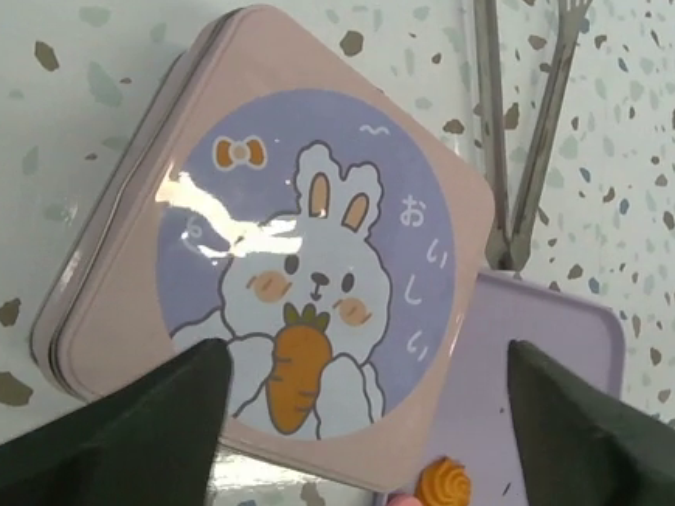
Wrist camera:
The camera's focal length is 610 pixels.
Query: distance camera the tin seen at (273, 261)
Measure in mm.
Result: Measured from the camera, the tin seen at (273, 261) is 270 mm away.
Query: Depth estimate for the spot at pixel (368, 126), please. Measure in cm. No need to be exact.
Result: The spot at pixel (368, 126) appears at a camera distance of 30 cm.
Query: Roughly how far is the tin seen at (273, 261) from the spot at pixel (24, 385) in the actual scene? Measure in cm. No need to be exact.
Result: Going straight from the tin seen at (273, 261) to the spot at pixel (24, 385) covers 12 cm.
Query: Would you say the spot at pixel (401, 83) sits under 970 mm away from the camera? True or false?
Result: true
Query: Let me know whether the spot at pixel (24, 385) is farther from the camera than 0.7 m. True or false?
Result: false
